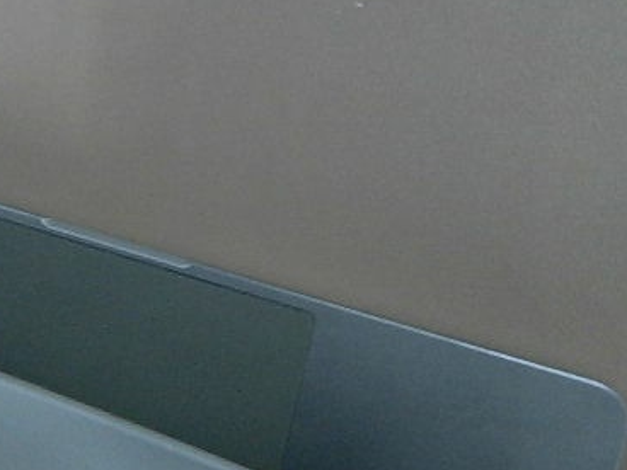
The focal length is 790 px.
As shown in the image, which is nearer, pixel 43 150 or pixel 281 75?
pixel 281 75

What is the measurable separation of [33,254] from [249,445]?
0.306 ft

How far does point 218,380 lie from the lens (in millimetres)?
240

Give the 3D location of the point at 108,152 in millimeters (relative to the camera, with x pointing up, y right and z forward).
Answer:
(27, -67, 250)

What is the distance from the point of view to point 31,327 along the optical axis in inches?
10.06

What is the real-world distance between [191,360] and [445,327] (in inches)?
3.00

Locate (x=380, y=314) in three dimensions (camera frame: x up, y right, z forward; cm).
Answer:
(-2.3, 1.9, 23.3)

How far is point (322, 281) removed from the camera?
0.776 feet

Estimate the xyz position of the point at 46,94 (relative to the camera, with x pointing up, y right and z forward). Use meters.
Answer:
(0.047, -0.089, 0.254)

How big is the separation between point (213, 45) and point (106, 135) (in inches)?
1.84

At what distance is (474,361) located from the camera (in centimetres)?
22.1

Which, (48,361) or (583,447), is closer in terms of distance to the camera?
(583,447)

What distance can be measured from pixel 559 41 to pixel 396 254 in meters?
0.072

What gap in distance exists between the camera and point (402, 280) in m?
0.231

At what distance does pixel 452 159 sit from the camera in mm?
224

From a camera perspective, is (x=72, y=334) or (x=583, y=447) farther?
(x=72, y=334)

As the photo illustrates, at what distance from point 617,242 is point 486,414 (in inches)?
2.24

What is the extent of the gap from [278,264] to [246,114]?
0.047 m

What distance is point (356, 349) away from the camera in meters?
0.229

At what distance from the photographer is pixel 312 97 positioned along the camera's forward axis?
0.759 ft

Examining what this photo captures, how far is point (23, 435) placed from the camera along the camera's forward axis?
0.168 meters
